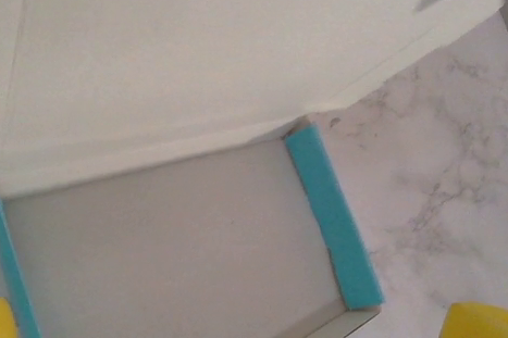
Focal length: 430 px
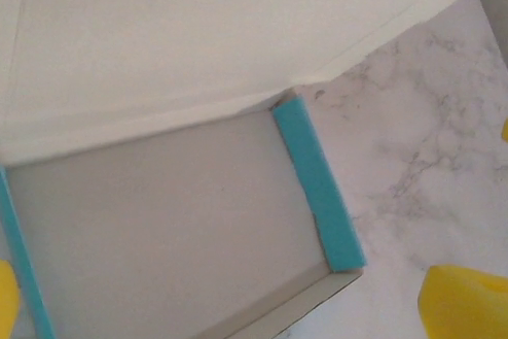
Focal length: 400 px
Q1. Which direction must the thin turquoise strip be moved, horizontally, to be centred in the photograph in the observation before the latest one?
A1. Left

